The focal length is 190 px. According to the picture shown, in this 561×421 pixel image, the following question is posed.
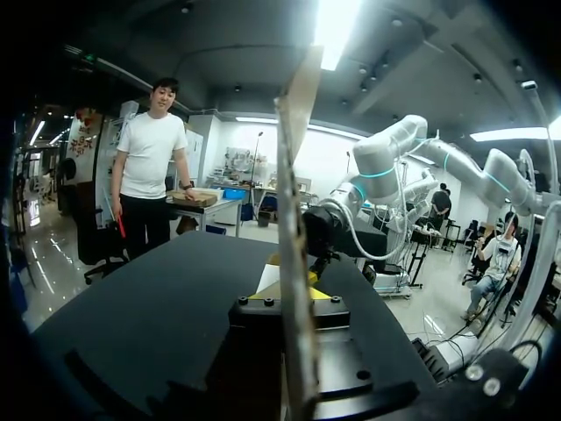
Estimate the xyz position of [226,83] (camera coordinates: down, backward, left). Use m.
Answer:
(-3.221, -3.420, 1.502)

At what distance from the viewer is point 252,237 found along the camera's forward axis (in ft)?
10.09

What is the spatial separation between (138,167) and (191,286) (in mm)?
911

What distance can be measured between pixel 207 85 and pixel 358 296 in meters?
5.05

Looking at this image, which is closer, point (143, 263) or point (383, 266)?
point (143, 263)

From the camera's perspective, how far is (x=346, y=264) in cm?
63.2

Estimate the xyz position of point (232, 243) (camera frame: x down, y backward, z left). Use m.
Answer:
(0.101, -0.679, 0.214)

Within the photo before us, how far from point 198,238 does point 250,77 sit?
4084 millimetres

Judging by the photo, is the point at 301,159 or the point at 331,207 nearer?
the point at 331,207

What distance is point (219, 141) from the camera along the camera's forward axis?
4.47 metres

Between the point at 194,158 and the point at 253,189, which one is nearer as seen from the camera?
the point at 194,158

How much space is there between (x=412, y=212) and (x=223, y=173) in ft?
13.92

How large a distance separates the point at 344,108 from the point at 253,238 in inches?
149.38

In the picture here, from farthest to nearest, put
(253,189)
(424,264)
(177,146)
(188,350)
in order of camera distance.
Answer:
(253,189)
(424,264)
(177,146)
(188,350)

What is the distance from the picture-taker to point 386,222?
6.448 ft

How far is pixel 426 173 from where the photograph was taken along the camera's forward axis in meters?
1.14

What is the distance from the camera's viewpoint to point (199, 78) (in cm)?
293.6

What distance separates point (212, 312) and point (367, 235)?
1121mm

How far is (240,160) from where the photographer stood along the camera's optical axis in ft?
14.88

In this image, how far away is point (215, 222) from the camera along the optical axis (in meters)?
3.50

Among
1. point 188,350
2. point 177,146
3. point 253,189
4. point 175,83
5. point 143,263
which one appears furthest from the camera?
point 253,189

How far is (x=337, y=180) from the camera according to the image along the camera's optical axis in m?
4.73

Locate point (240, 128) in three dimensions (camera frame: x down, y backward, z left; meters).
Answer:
(-2.382, -4.447, 1.295)
